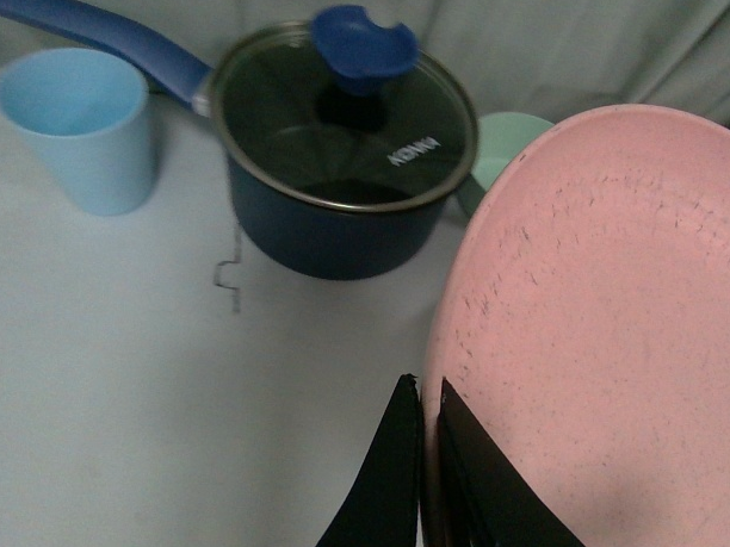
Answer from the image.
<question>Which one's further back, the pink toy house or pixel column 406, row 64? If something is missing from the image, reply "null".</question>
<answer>null</answer>
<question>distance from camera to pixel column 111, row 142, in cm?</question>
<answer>Approx. 27.2 cm.</answer>
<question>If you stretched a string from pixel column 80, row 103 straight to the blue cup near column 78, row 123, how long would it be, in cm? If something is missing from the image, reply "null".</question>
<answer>Approx. 1.3 cm.</answer>
